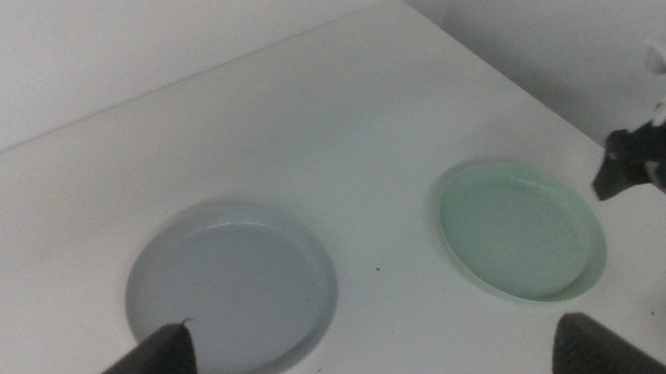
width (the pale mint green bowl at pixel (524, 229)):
18.8 centimeters
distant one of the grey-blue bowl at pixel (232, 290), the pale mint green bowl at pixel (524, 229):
the pale mint green bowl
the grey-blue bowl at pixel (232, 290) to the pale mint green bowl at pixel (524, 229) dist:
32.4 centimeters
